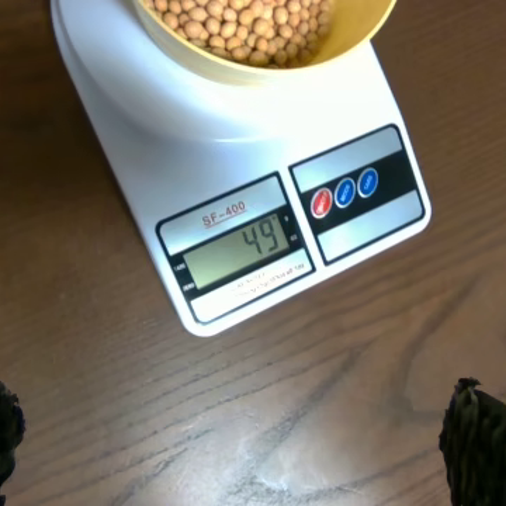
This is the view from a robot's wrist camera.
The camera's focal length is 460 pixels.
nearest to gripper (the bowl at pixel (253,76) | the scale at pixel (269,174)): bowl
